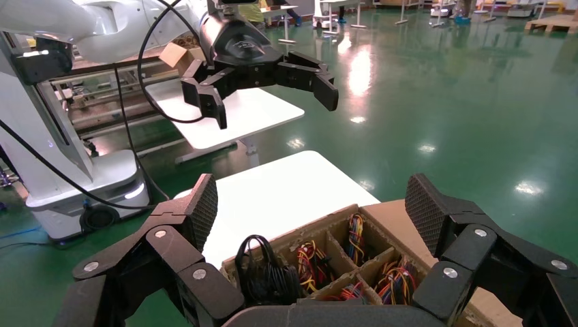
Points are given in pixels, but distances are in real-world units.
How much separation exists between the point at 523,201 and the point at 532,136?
919mm

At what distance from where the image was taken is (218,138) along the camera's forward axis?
1.258m

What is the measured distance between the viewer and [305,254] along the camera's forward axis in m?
0.420

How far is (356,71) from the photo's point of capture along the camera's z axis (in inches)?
151.62

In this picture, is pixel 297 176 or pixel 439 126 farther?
pixel 439 126

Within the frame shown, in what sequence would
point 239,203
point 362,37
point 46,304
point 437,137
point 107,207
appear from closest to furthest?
point 239,203
point 46,304
point 107,207
point 437,137
point 362,37

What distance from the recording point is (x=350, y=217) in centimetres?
50.2

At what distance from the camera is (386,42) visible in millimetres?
5136

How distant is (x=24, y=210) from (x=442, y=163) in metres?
2.730

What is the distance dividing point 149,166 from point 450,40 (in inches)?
205.00

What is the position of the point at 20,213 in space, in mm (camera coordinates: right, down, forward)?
(-1667, 288, 1807)

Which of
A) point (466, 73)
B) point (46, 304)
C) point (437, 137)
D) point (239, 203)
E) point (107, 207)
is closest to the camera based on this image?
point (239, 203)

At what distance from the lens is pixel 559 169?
75.95 inches

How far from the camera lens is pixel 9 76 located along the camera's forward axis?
1240 mm

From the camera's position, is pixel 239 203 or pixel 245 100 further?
pixel 245 100

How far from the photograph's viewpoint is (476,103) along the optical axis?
9.350 feet

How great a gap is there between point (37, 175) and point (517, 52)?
221.99 inches

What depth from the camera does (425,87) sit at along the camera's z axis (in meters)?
3.276

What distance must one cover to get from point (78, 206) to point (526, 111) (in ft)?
11.565

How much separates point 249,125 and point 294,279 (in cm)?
104.0

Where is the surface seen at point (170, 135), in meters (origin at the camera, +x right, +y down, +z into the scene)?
(-1.101, -0.286, 2.684)

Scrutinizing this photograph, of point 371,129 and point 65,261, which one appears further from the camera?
point 371,129

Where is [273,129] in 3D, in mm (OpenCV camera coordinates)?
(-157, -331, 2616)
